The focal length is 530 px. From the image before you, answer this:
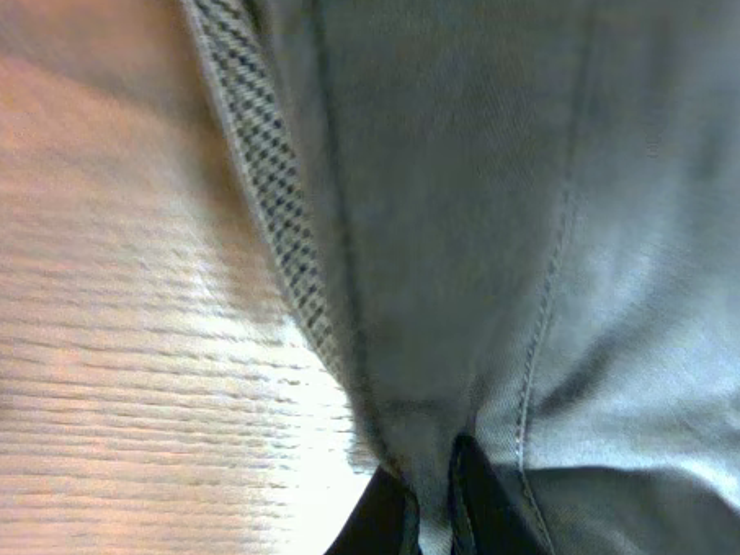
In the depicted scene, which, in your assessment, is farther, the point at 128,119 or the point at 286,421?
the point at 286,421

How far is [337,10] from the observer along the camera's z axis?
0.084 m

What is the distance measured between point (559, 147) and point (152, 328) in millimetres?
86

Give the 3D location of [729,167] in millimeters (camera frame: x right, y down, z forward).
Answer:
(74, -23, 101)

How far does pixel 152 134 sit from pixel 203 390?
0.173 ft

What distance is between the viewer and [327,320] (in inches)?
4.24

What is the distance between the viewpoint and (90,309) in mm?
107

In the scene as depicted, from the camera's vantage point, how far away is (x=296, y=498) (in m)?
0.130

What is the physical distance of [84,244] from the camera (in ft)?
0.332

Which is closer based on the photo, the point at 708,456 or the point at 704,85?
the point at 704,85

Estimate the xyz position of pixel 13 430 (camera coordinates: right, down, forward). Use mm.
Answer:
(-73, 32, 119)

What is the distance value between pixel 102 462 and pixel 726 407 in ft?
0.484

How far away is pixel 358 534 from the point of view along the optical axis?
6.1cm

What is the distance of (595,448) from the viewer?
12.5 cm

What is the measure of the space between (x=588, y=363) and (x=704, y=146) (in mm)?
52

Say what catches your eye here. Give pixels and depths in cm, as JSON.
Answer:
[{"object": "grey cloth", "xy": [644, 227], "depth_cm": 10.6}]

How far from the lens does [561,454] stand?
0.125 meters
